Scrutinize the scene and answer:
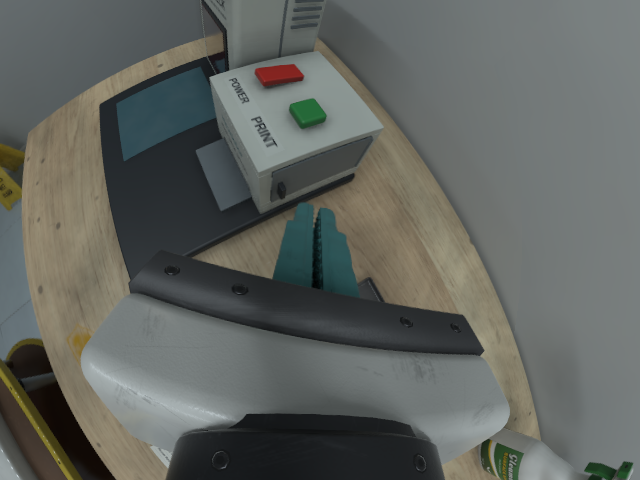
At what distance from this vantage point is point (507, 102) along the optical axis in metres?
0.208

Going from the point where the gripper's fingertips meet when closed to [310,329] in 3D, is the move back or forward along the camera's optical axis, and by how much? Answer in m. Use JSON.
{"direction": "back", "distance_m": 0.124}

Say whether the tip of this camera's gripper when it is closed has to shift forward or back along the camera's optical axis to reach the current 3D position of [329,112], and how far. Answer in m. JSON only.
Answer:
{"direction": "forward", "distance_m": 0.034}

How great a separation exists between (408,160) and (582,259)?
289mm

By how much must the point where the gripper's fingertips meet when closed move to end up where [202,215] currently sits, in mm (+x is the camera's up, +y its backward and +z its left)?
(13, -79, 125)

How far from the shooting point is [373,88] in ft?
1.277

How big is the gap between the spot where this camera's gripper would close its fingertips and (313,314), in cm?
12.3

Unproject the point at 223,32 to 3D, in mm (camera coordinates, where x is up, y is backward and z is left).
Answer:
(215, -192, 100)

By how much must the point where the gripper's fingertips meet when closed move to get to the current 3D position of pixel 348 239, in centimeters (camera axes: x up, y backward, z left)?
(-1.3, -12.9, -4.0)

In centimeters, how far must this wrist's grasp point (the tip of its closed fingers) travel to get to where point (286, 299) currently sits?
12.0

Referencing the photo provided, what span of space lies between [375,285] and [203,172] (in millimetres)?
245

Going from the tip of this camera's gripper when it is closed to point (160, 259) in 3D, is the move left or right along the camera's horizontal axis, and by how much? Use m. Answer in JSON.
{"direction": "left", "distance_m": 0.042}

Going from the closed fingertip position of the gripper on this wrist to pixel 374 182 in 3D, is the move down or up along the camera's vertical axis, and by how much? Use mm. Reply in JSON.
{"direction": "up", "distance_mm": 66}

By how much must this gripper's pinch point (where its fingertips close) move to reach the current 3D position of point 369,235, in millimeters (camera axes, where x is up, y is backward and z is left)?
(-8, -136, -68)

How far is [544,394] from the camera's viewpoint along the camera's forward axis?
283 mm

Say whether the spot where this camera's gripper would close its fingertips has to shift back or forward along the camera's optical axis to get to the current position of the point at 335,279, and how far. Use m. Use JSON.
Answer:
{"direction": "back", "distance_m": 0.082}

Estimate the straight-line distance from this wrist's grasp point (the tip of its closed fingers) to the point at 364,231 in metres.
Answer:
0.150

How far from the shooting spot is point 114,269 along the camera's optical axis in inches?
9.63

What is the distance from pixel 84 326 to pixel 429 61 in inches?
22.44

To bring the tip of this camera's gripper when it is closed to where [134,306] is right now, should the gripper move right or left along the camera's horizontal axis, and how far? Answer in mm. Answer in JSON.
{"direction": "left", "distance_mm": 38}
